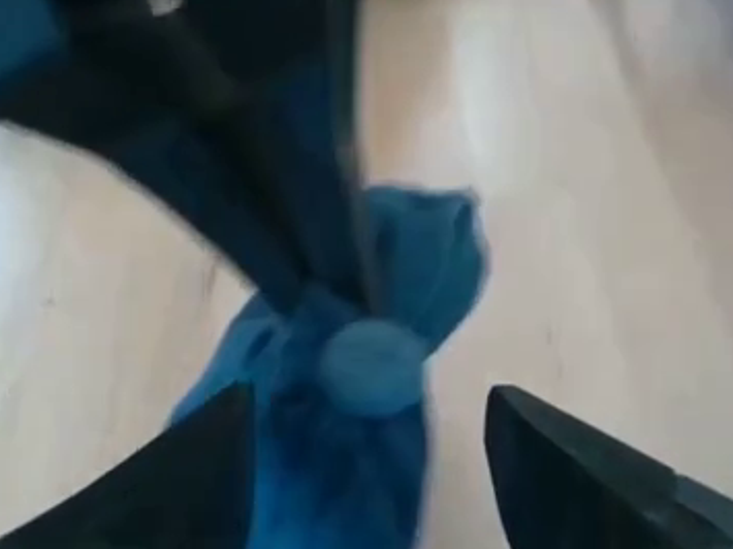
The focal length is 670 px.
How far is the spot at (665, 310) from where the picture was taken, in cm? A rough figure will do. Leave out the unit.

32

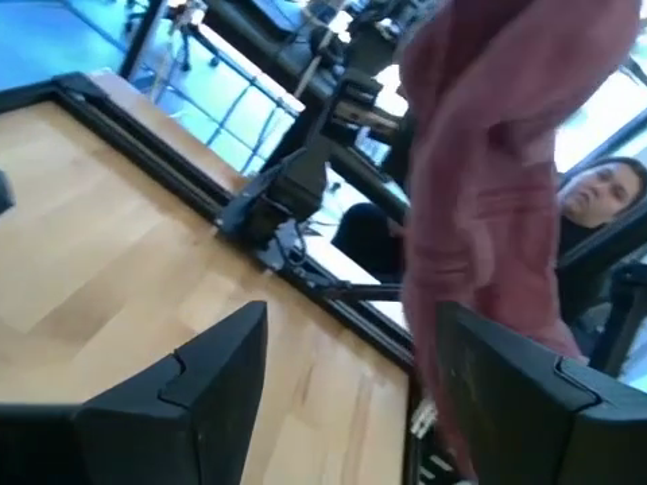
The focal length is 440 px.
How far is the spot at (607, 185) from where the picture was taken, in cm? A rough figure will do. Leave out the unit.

130

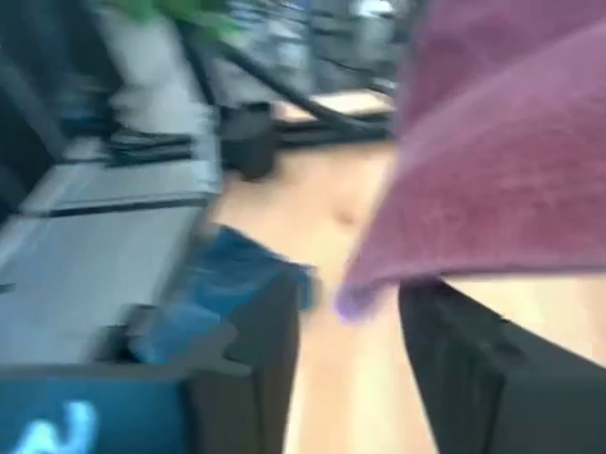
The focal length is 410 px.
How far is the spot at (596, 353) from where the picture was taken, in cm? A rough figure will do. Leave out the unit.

38

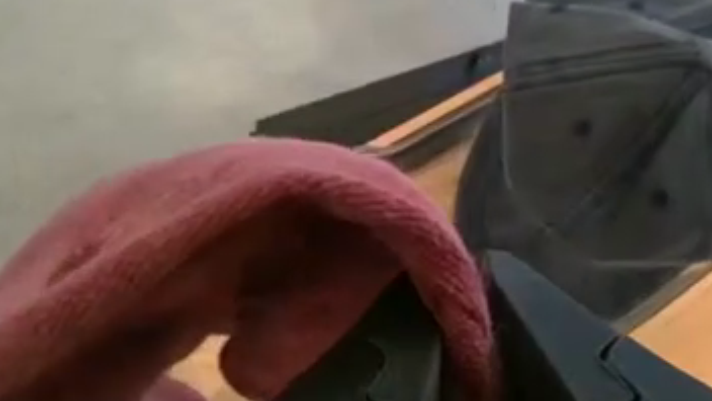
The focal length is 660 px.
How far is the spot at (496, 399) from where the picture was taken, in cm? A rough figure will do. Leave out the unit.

9

